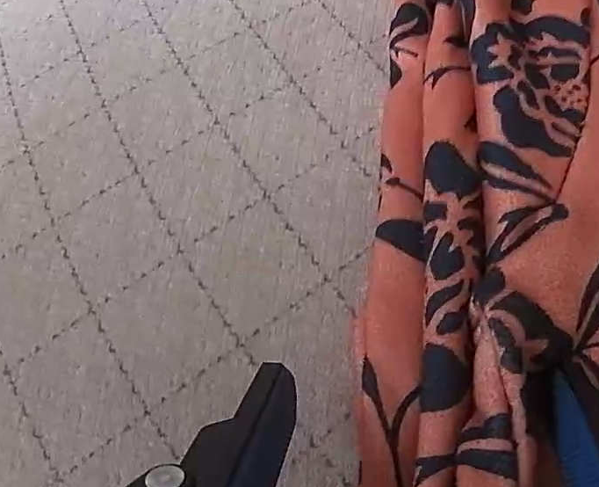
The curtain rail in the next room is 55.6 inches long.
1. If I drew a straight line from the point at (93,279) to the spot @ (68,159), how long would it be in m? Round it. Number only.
0.05
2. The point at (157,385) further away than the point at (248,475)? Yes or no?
yes
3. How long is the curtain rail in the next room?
55.6 inches
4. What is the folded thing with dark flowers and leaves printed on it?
A piece of floral fabric
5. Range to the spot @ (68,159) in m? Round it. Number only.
0.19
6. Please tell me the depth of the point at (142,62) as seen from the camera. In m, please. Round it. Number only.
0.21
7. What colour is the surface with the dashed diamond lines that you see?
It is a light greyish beige.
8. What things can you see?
A patterned carpet-like surface, floral fabric, your black gripper, and a bit of something blue
